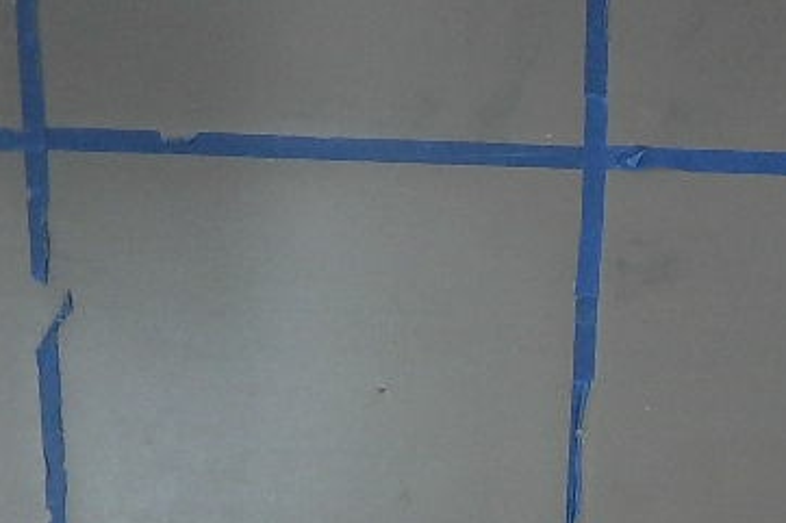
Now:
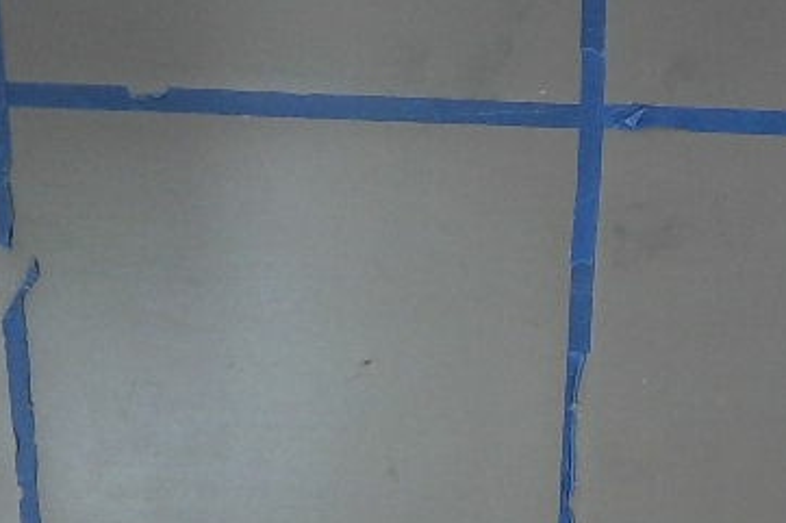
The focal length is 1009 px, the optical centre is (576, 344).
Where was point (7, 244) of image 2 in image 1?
[43, 279]
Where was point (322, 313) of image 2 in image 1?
[339, 344]
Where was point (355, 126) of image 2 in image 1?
[372, 168]
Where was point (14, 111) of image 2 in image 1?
[52, 154]
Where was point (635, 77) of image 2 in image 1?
[635, 120]
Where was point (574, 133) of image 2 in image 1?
[578, 173]
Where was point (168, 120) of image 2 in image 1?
[197, 162]
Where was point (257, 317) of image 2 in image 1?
[278, 348]
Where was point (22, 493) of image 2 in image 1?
[50, 517]
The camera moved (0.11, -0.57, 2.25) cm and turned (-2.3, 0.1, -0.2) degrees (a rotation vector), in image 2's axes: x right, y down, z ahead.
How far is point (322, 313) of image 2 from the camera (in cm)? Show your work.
In image 1: (339, 344)
Lens distortion: small
Corrected for the turn = (339, 344) rotated by (2.3, -0.1, 0.2) degrees = (337, 303)
Parallax in x = 337 - 322 = 15 px
Pixels from centre = 337 - 576 = -239 px
Depth = (focal length * move right - pixels from centre * move ahead) / parallax = (1009 * 0.11 - (-239) * 2.25) / 15 = (110.99 - (-537.75)) / 15 = 648.74 / 15 = 43.2 cm
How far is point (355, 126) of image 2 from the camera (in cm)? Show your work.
In image 1: (372, 168)
Lens distortion: small
Corrected for the turn = (372, 168) rotated by (2.3, -0.1, 0.2) degrees = (369, 125)
Parallax in x = 369 - 355 = 14 px
Pixels from centre = 369 - 576 = -207 px
Depth = (focal length * move right - pixels from centre * move ahead) / parallax = (1009 * 0.11 - (-207) * 2.25) / 14 = (110.99 - (-465.75)) / 14 = 576.74 / 14 = 41.2 cm
